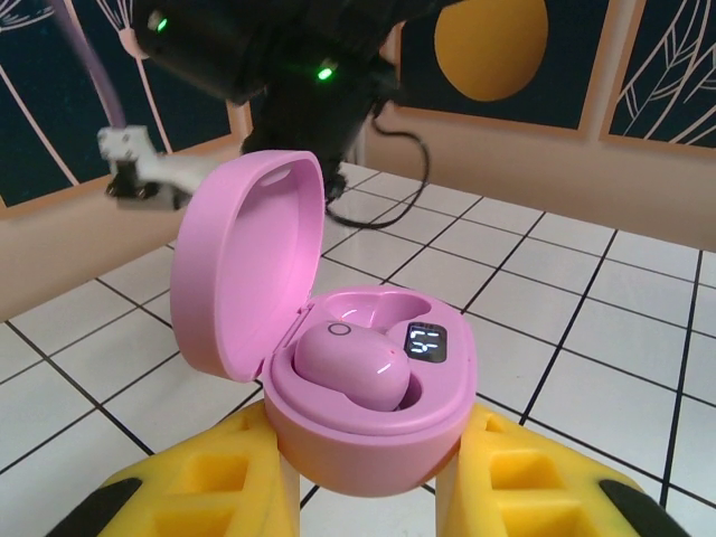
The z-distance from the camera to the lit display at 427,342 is 0.091 metres.
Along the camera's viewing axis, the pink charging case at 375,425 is 0.066 metres out.
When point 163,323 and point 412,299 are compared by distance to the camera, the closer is point 412,299.
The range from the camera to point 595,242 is 0.594 metres.
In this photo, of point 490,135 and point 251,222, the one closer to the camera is point 251,222.
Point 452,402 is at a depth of 0.073 metres.
